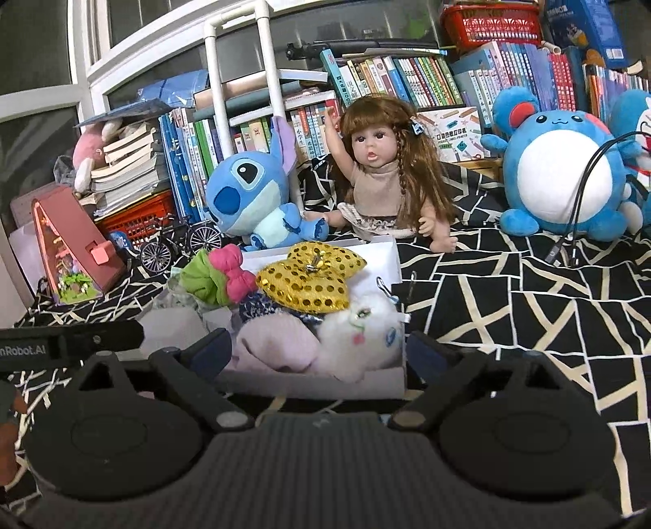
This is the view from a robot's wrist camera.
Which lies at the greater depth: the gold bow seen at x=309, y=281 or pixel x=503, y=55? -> Pixel x=503, y=55.
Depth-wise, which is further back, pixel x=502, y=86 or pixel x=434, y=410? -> Pixel x=502, y=86.
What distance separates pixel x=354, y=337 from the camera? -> Approximately 213 millimetres.
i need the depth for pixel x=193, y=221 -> Approximately 571 millimetres.
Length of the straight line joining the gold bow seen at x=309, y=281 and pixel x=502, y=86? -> Approximately 509 millimetres.
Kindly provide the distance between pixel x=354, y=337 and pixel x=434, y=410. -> Approximately 150 millimetres.
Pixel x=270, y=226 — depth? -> Approximately 458 millimetres.
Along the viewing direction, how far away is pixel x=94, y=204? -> Approximately 512 millimetres.
